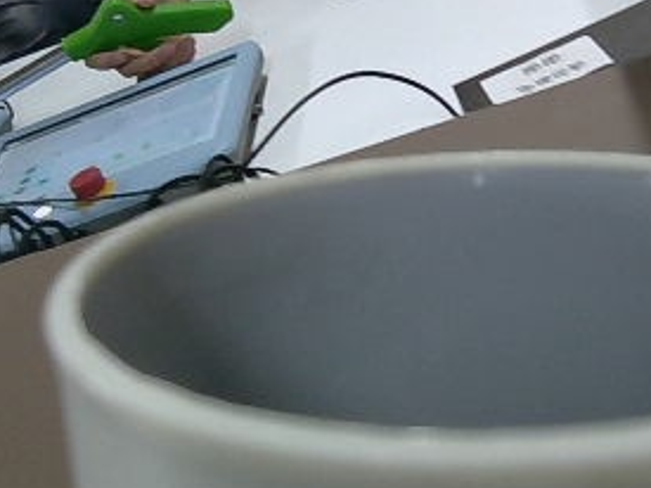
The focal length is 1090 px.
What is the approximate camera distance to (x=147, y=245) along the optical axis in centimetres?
12.7

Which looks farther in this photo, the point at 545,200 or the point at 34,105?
the point at 34,105

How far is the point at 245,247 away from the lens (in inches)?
5.34

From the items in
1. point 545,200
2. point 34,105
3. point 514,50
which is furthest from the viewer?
point 34,105

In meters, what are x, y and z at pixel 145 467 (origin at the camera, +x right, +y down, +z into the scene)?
(-0.014, 0.017, 0.088)

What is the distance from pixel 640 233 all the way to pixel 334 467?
0.222ft

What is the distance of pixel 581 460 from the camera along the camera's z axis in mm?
79

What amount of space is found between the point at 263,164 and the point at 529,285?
779 mm

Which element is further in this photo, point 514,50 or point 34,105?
point 34,105

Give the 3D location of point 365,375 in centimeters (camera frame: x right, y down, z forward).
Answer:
(0.5, 1.7, 14.4)

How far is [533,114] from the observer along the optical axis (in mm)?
606

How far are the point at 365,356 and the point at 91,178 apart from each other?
2.609 feet

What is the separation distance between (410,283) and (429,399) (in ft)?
0.052

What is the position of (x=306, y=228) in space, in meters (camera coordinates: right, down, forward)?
(-0.002, -0.002, 0.138)

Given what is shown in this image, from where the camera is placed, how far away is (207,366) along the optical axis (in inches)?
5.38

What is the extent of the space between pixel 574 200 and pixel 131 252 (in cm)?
5.4

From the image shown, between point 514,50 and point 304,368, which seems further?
point 514,50

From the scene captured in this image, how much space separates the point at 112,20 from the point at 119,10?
12 millimetres

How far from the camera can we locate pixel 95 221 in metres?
0.884

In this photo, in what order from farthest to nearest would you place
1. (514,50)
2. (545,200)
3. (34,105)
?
(34,105)
(514,50)
(545,200)

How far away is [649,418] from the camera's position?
13.8 cm

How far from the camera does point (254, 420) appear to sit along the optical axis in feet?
0.271

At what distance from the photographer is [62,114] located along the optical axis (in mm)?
1114
